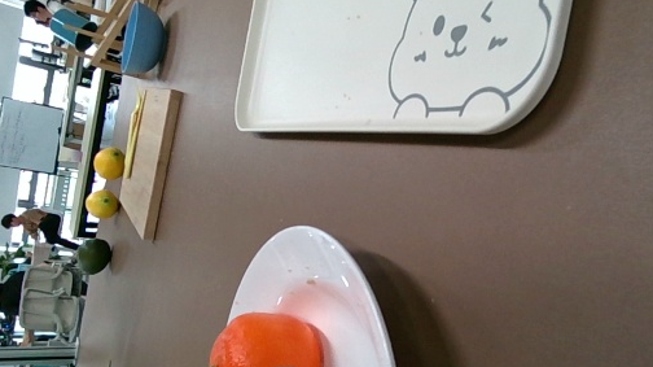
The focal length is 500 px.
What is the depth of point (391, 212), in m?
0.284
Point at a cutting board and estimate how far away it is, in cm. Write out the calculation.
Pixel: (141, 188)
Edges: (134, 228), (161, 90)
Size in the image = √((161 - 134)² + (228 - 90)²) = 141 px
Physical size ≈ 23.6 cm
Depth = focal length × physical size / size in the image = 500 × 23.6 / 141 = 83.7 cm
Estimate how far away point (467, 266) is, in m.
0.232
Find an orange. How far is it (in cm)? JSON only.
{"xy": [257, 344], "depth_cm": 29.2}
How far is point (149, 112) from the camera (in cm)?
87.9
